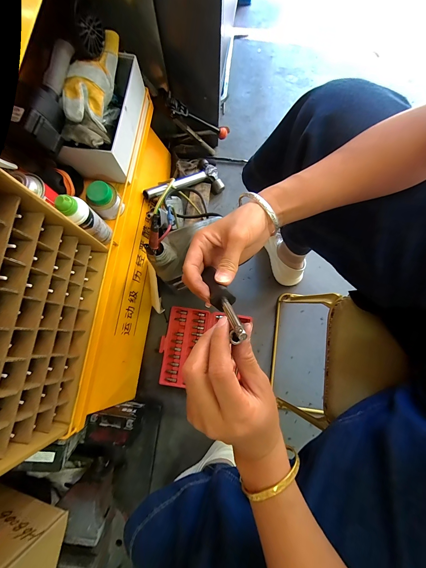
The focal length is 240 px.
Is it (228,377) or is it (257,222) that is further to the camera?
(257,222)

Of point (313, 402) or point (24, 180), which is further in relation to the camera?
point (313, 402)

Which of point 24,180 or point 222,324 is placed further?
point 24,180

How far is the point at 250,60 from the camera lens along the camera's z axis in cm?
98.4

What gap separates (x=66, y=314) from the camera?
1.513 feet

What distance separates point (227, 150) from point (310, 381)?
85.4 centimetres

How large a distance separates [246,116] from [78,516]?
4.225 feet

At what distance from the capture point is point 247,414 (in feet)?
0.541

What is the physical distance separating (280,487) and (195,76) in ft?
3.237

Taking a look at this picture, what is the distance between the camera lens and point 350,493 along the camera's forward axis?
0.302 metres

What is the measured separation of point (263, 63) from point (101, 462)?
148.5 cm

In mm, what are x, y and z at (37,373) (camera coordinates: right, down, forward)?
(-294, 149, 400)

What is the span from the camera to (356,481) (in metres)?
0.312

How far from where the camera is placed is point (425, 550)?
0.252 metres

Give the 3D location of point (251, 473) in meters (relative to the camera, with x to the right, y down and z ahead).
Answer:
(0.034, 0.167, 0.211)

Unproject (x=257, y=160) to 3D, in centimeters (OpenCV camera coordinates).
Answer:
(9.1, -25.5, 49.3)

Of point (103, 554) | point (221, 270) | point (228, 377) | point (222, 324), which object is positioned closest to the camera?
point (228, 377)

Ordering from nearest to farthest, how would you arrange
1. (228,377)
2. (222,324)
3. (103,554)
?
(228,377)
(222,324)
(103,554)

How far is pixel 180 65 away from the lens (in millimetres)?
721

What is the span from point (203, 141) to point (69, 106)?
46.5 cm

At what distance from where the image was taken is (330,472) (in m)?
0.328

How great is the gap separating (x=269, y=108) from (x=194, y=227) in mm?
740

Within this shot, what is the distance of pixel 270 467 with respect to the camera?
0.206 meters
